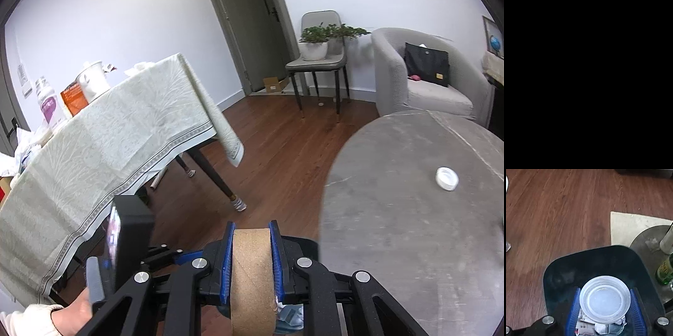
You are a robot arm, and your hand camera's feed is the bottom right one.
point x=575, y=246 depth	686mm.
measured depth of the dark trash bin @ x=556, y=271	354mm.
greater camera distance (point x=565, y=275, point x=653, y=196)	Point x=653, y=196.
